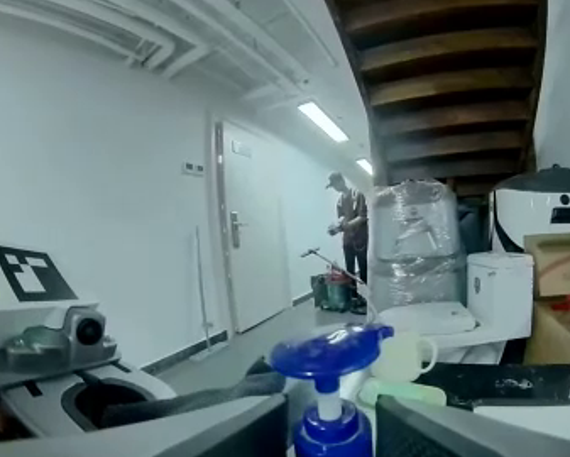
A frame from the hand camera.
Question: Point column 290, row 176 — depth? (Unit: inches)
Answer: 128.6 in from the camera.

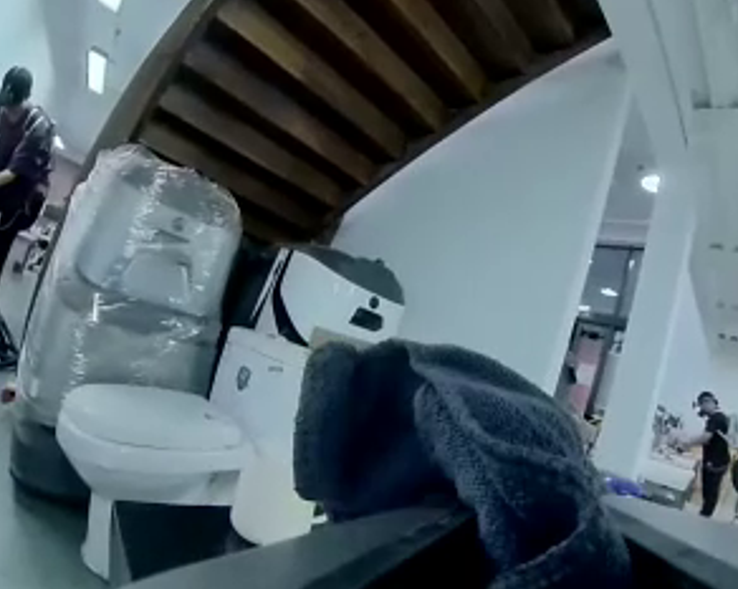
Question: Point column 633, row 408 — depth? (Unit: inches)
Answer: 61.2 in from the camera.

